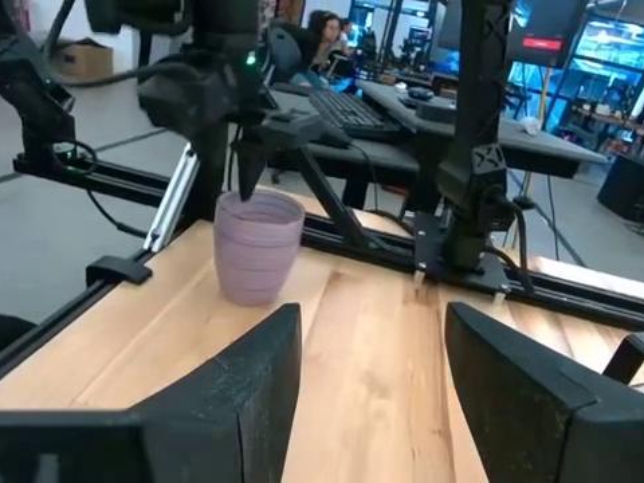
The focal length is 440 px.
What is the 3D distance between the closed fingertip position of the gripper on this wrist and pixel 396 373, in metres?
0.313

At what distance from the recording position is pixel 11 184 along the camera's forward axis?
2229mm

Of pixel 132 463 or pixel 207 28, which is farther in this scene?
pixel 207 28

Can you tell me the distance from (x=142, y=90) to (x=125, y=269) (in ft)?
0.624

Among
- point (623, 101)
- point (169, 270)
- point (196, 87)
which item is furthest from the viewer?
point (623, 101)

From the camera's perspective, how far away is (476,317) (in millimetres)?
94

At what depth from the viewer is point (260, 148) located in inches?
15.94

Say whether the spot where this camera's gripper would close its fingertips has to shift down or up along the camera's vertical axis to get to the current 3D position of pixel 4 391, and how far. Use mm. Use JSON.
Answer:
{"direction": "down", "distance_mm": 84}

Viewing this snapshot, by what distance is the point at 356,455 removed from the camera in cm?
31.2

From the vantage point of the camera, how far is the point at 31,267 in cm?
166.5

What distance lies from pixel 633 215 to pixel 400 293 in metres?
4.560

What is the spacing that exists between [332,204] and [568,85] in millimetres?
5350

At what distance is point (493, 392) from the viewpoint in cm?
8.0

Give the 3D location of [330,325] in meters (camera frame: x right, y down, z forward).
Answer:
(0.009, 0.086, 0.444)

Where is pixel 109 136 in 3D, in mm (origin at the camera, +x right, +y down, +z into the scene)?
(-1517, -753, 3155)

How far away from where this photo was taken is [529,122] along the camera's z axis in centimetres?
101.5

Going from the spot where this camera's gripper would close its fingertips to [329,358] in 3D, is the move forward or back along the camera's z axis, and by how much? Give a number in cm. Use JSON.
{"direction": "forward", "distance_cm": 29.0}

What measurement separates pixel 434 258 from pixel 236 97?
1.074ft

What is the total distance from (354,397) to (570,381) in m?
0.318

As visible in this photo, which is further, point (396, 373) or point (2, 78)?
point (2, 78)

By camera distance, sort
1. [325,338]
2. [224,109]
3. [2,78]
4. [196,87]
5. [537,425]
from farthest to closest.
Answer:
[2,78], [325,338], [224,109], [196,87], [537,425]

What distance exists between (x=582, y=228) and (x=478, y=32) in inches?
146.55

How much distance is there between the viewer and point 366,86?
1188mm

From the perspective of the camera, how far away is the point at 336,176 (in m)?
0.843

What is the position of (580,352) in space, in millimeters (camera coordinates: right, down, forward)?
(296, 127, 484)

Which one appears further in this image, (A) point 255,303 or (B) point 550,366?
(A) point 255,303

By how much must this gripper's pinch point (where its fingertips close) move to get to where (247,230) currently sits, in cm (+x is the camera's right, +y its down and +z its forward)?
(-8.2, -3.0, 29.2)
